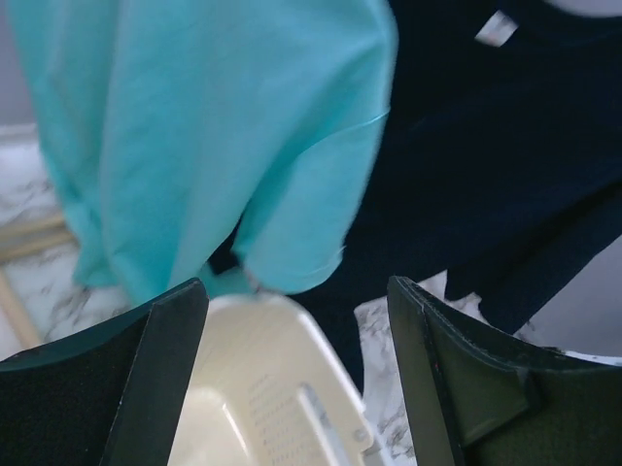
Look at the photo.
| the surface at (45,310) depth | 41.6cm |
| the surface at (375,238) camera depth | 50.2cm |
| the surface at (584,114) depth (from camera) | 35.2cm |
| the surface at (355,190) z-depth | 23.1cm |
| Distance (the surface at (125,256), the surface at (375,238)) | 29.6cm |
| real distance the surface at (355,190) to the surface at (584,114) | 27.2cm |
